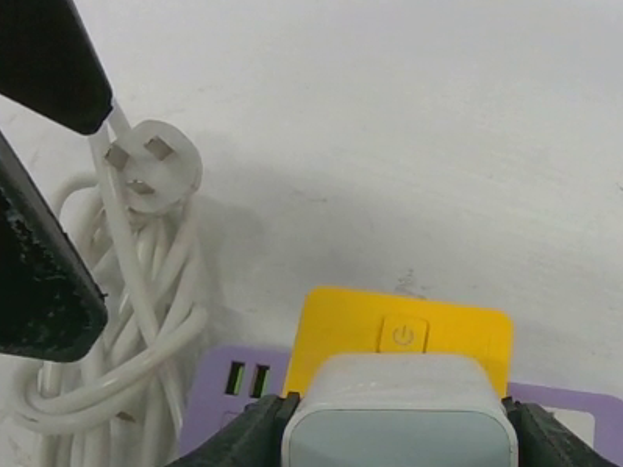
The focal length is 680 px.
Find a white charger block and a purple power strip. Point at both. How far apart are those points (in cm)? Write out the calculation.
White charger block: pixel (400, 441), depth ≈ 11.4 cm
Purple power strip: pixel (220, 395), depth ≈ 24.6 cm
Difference in the image plane ≈ 6.8 cm
Depth difference = 24.6 - 11.4 = 13.2 cm
Straight-line distance = sqrt(difference in the image plane^2 + depth difference^2) = sqrt(6.8^2 + 13.2^2) = 14.8 cm
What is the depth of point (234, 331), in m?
0.286
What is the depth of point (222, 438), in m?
0.116
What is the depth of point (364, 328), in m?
0.187
